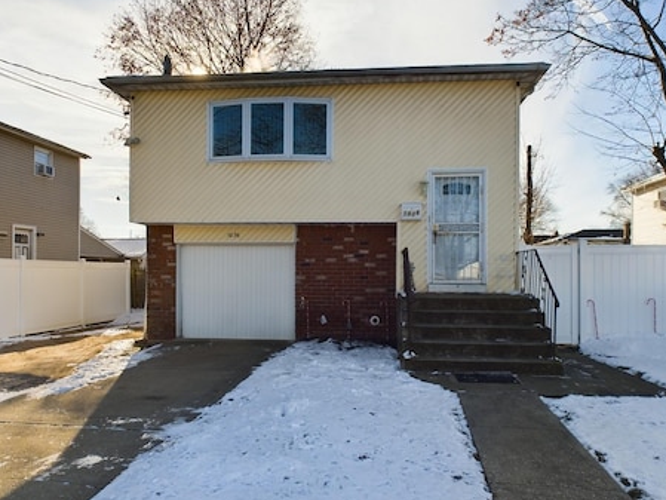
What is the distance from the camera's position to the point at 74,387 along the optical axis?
610cm

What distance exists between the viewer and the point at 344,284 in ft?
29.4

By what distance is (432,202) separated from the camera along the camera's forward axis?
28.0ft

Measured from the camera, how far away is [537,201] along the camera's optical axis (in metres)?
27.2

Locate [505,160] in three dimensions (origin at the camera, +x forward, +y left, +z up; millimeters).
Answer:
(8382, -3042, 1572)

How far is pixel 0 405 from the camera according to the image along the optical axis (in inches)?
212

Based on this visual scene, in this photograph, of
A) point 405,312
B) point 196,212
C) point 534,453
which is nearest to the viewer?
point 534,453

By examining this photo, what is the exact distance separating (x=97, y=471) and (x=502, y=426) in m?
3.46

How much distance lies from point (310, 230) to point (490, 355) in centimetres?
398

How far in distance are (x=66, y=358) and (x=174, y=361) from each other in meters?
2.03

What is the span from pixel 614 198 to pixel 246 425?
124 ft

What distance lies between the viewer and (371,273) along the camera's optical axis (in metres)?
8.88

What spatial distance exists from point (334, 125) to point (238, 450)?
6.32 meters

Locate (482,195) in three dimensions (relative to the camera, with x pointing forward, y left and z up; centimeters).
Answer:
(844, -266, 98)

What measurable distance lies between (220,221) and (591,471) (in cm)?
717

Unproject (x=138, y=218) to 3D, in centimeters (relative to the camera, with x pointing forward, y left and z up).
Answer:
(929, 371, 60)

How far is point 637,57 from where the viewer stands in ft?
37.8

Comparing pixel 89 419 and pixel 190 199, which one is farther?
pixel 190 199

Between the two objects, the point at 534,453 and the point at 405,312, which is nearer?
the point at 534,453

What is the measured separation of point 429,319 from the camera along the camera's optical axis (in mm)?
7412

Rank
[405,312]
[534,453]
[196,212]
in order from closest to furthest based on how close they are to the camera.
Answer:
[534,453] < [405,312] < [196,212]

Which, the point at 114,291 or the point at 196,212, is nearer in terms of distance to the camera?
the point at 196,212

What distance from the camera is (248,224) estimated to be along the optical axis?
30.1 ft
